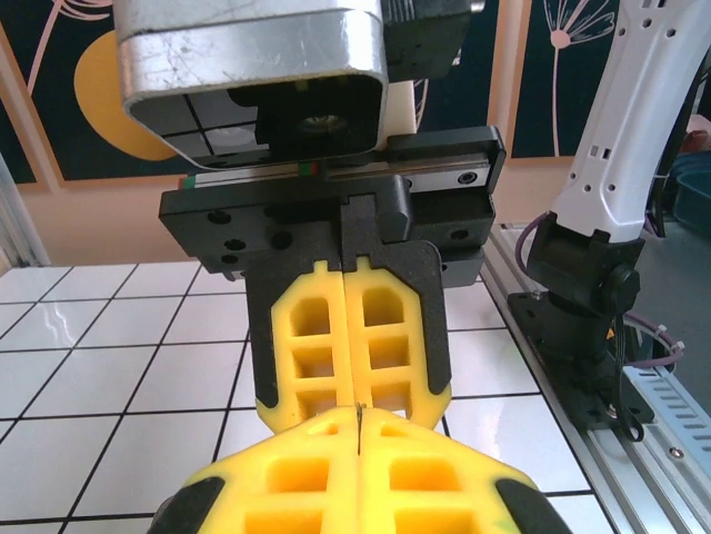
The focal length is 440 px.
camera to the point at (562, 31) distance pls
23.3 in
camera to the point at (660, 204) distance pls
26.0 in
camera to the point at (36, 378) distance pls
18.1 in
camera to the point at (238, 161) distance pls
4.6 in
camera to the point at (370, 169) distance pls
5.1 in
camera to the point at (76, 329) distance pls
20.8 in
